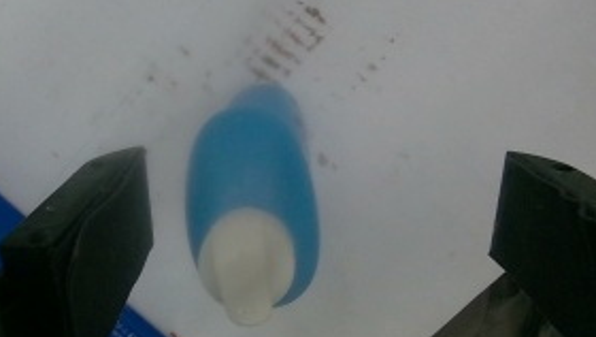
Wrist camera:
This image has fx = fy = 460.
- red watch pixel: Not found.
- distance camera to pixel 88,43: 12.5 in.
- pixel of the bottle: 254,197
- pixel 160,101 distance to camera: 12.9 in.
